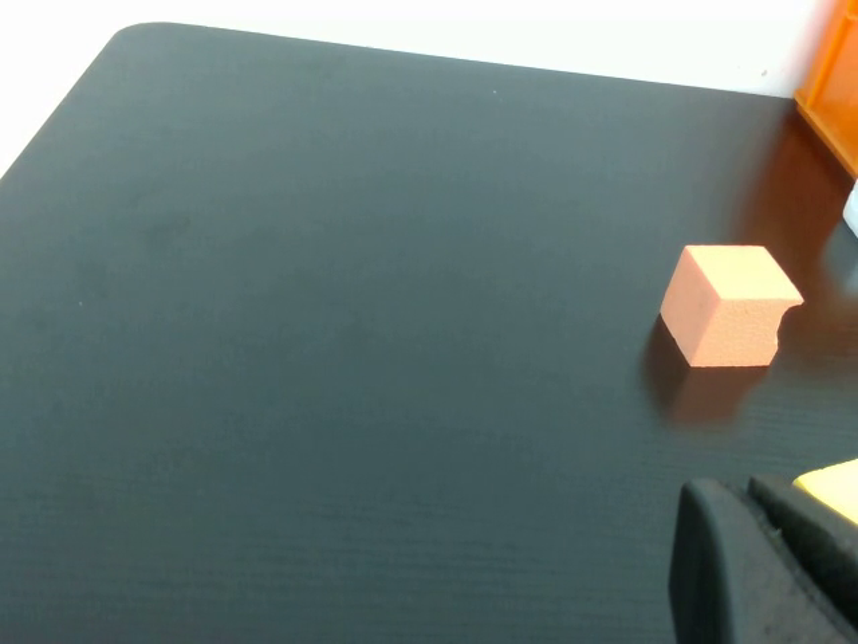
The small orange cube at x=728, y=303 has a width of 55 millimetres.
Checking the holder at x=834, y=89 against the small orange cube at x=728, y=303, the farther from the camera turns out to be the holder.
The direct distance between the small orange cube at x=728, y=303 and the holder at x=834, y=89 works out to 295 millimetres.
